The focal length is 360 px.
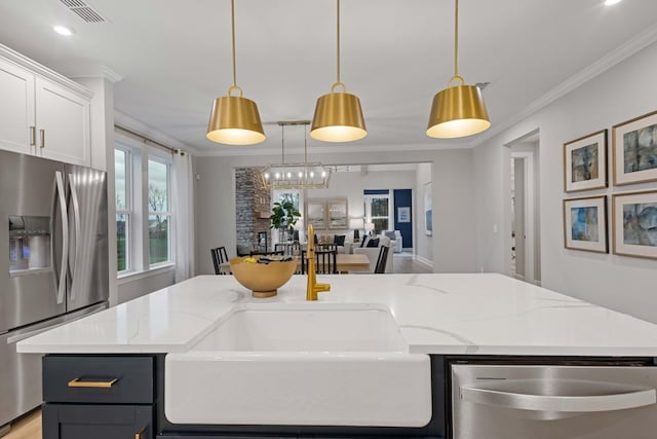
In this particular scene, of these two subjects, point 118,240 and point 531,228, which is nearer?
point 118,240

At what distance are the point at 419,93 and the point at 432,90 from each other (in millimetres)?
133

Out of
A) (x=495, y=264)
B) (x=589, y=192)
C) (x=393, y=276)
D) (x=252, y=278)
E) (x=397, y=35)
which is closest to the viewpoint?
(x=252, y=278)

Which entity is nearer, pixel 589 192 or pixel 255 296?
pixel 255 296

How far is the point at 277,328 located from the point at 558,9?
257cm

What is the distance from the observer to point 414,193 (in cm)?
1164

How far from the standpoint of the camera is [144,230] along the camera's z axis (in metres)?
4.62

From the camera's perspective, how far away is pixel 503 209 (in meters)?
5.02

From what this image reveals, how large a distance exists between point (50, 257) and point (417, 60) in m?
3.04

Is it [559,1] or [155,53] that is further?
[155,53]

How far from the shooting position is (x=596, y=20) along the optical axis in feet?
7.91

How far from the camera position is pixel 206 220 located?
635 cm

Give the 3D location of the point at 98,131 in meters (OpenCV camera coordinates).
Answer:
(-1.89, -0.72, 2.95)

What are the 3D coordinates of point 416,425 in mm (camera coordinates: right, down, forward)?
(226, 528, 925)

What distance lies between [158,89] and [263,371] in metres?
3.41

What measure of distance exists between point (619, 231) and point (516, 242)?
3.92 meters

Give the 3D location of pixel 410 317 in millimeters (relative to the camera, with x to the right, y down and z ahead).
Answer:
(278, 332, 1225)

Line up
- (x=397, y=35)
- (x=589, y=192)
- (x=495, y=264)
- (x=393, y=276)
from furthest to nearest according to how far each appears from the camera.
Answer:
(x=495, y=264) > (x=589, y=192) > (x=397, y=35) > (x=393, y=276)

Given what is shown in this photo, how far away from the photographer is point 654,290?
2.55 meters

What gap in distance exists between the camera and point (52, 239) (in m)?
2.34

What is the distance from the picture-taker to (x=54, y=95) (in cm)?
258

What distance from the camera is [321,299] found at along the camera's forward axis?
152 centimetres

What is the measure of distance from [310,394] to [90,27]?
273cm
